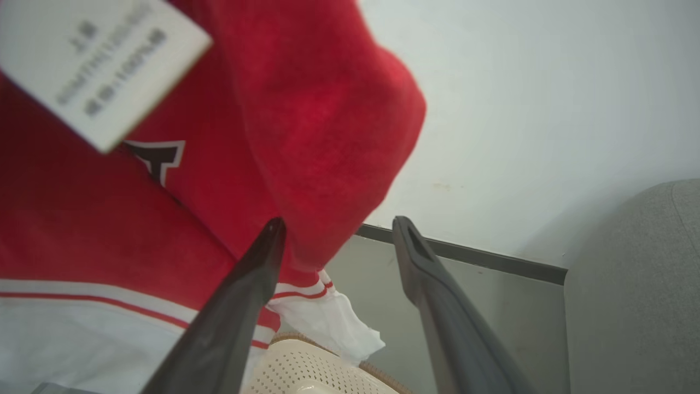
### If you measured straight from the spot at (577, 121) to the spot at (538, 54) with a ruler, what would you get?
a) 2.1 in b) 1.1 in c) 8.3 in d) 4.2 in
d

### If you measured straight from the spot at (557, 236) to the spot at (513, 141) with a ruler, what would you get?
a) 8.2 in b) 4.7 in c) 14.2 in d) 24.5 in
a

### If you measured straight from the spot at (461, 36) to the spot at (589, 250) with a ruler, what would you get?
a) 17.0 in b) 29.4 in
a

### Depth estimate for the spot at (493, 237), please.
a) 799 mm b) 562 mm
b

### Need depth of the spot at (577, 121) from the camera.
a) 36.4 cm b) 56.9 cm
a

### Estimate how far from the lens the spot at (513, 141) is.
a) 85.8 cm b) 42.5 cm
b

